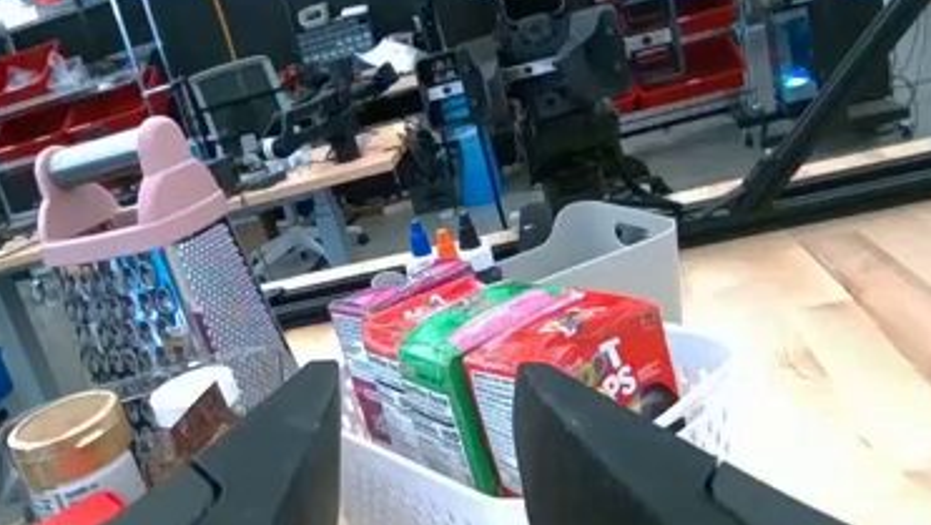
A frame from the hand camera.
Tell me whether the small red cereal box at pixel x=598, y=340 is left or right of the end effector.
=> Right.
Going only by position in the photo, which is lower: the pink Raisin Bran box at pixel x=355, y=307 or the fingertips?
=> The fingertips.
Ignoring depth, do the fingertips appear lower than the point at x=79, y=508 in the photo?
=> No.
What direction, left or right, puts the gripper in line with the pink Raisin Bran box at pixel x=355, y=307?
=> Left.
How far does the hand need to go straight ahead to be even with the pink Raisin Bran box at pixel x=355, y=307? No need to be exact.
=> 29 cm.
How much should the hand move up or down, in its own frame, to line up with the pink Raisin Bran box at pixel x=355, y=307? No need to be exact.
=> 11 cm down.
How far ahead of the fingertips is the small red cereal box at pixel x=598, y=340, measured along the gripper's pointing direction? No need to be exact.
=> 19 cm.
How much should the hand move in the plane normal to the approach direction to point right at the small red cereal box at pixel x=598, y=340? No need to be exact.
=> 8 cm right, 8 cm down.
